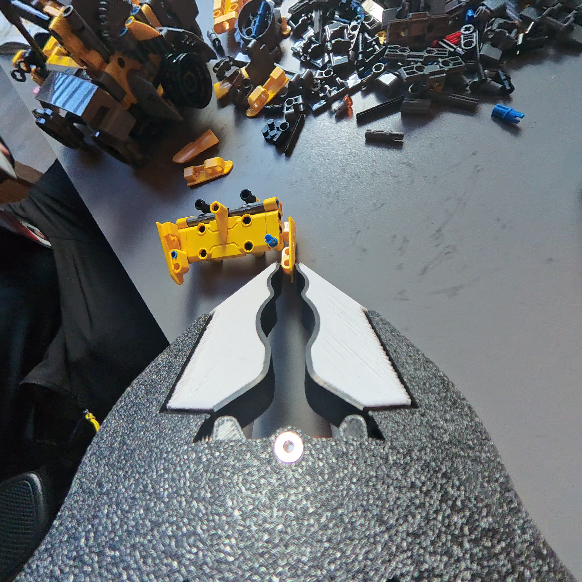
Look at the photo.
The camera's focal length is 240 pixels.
Q: Estimate depth: the vehicle model near [119, 63]. Measure in metres.
A: approximately 0.167 m
Q: Give me the range from the camera to point [66, 307]. Measure in metres.
A: approximately 0.294 m
Q: Which is closer: point [483, 165], point [248, 338]?
A: point [248, 338]
Q: How far from the camera would you say the black pin near [384, 135] is? Measure in metres.
A: approximately 0.154 m
